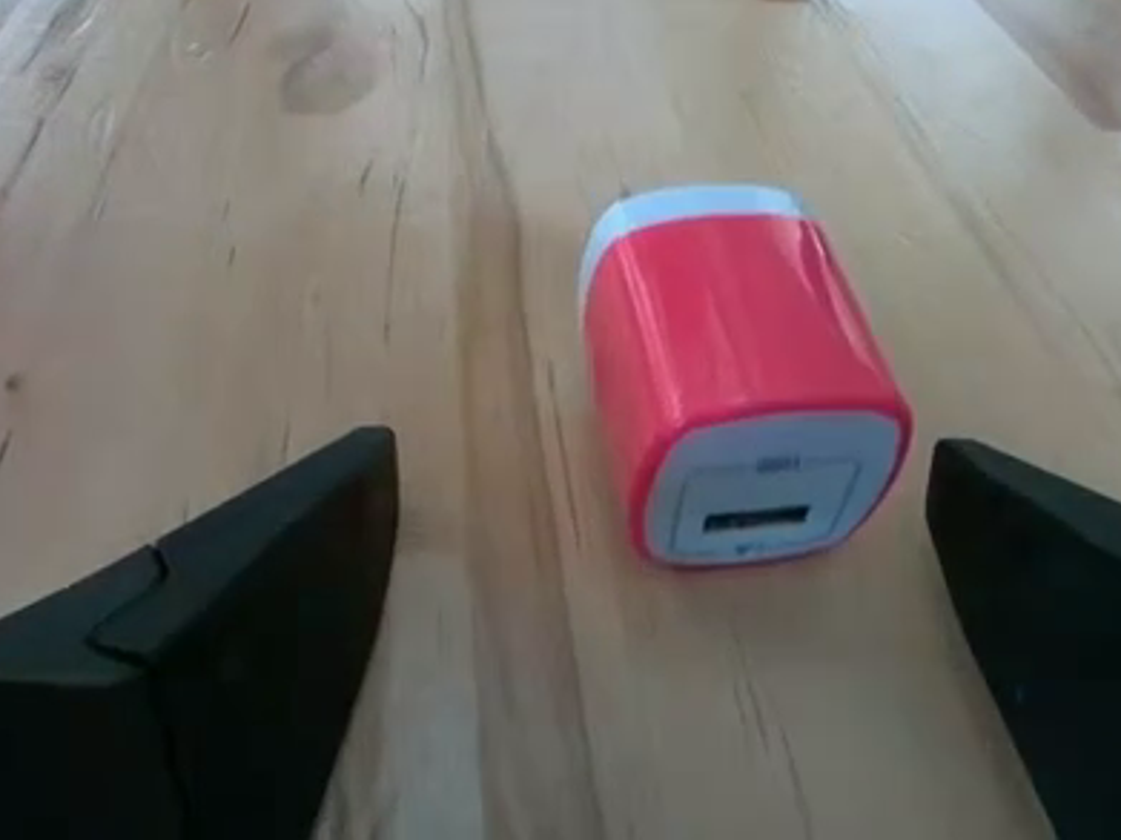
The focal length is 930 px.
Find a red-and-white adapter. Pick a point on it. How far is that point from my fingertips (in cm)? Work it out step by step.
Where the fingertips would meet: pixel (665, 494), depth ≈ 11.0 cm
Red-and-white adapter: pixel (741, 382), depth ≈ 8.5 cm
Forward = object depth − fingertip depth = 8.5 − 11.0 = -2.5 cm
Right of the fingertips ≈ 0.5 cm
Down from the fingertips ≈ -1.4 cm
Straight-line distance = √(forward² + right² + down²) = √((-2.5)² + 0.5² + (-1.4)²) = 2.9 cm
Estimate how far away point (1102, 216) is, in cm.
16.5
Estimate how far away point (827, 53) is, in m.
0.197
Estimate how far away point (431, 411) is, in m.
0.117
